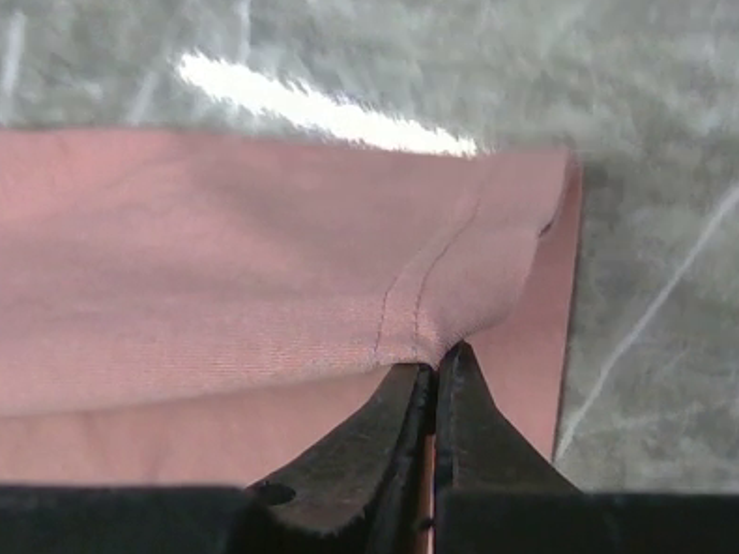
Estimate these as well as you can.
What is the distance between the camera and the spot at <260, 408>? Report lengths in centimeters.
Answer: around 28.7 centimeters
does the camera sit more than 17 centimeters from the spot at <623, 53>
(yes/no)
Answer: yes
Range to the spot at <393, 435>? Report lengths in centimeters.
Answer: around 9.5 centimeters
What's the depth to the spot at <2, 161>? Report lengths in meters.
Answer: around 0.308 meters
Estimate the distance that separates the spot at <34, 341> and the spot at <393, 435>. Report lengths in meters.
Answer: around 0.245 meters
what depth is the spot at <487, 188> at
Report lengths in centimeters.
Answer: around 24.3 centimeters
